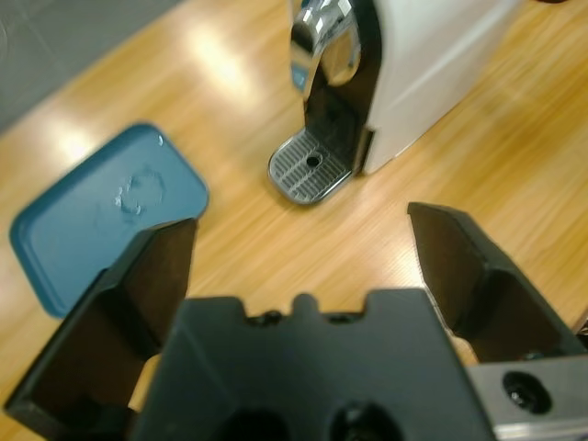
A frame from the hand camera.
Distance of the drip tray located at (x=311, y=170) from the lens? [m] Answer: I'd estimate 0.321 metres.
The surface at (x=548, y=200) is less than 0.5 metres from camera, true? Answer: yep
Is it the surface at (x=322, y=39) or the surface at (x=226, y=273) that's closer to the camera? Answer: I'd say the surface at (x=322, y=39).
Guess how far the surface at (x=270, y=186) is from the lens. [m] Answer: Around 0.347 metres.
